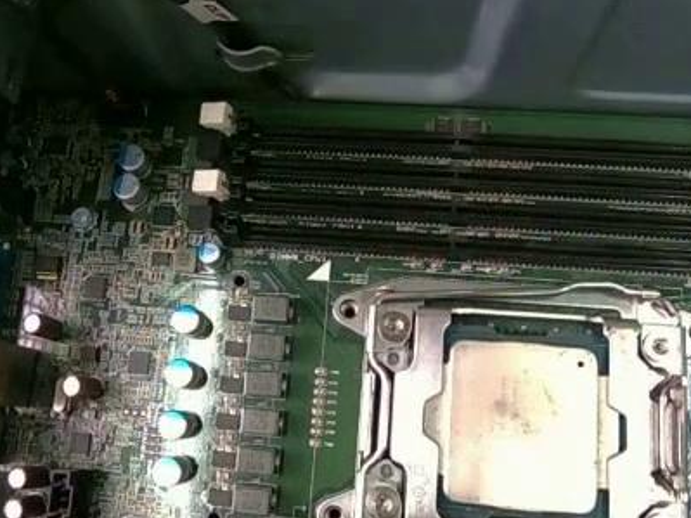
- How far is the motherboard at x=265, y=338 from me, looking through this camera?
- Approximately 18.7 cm.
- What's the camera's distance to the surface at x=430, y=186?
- The surface at x=430, y=186 sits about 20.0 cm away.
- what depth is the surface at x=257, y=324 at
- Somewhere near 19.1 cm.
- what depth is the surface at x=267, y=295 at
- About 19.0 cm.
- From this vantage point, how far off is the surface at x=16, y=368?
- Depth: 18.3 cm.
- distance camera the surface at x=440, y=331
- The camera is 18.5 cm from the surface at x=440, y=331.
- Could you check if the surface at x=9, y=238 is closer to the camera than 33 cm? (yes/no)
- yes
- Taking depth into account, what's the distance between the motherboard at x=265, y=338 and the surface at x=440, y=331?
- About 4.7 cm, straight-line.
